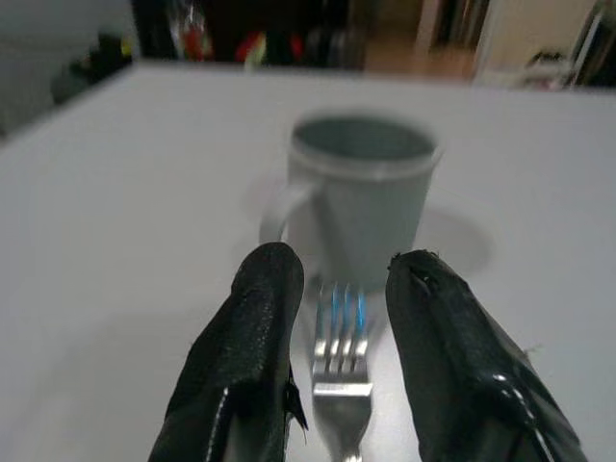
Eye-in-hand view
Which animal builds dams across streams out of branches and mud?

The beaver

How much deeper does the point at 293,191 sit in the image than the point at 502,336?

About 4.6 inches.

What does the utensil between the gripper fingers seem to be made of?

Shiny metal

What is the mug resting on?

The mug is on the white table.

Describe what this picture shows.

Two black gripper fingers are on either side of a fork on a white table, with a light-colored mug just behind it and a blurry background.

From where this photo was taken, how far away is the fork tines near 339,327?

About 7.3 inches.

